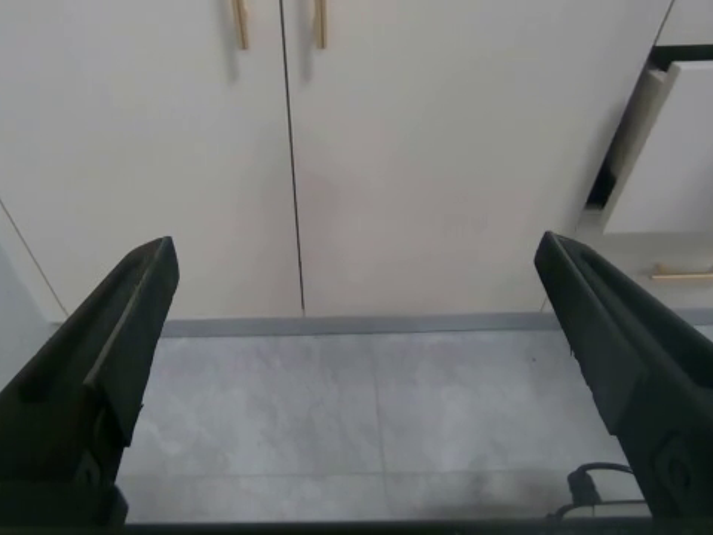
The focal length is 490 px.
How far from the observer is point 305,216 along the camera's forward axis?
703 millimetres

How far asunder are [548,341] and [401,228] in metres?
0.442

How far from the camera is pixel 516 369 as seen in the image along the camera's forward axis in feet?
3.032

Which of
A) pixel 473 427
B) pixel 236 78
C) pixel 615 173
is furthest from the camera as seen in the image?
pixel 473 427

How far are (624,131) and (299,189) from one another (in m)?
0.438

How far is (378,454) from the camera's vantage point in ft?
2.631

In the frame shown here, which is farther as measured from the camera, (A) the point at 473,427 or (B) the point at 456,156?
(A) the point at 473,427

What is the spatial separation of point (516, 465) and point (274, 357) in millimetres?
463

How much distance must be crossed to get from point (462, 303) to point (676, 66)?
17.88 inches

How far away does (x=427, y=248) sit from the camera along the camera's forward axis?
0.768m

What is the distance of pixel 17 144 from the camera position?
577 millimetres

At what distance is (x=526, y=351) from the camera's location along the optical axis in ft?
3.130

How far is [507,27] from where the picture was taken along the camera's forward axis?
21.44 inches

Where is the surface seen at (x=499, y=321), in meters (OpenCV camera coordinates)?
(0.284, 0.108, 0.977)

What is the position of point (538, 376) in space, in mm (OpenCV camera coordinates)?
(338, 204, 915)

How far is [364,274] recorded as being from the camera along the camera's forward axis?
31.40 inches

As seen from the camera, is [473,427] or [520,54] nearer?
[520,54]

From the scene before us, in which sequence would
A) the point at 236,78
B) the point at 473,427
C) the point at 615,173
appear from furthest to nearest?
the point at 473,427 > the point at 615,173 > the point at 236,78

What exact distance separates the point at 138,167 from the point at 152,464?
481 mm

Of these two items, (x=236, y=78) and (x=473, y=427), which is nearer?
(x=236, y=78)

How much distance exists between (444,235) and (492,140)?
165 millimetres

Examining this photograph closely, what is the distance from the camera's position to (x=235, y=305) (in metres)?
0.821

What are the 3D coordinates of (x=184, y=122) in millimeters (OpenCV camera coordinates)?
(-212, -179, 585)
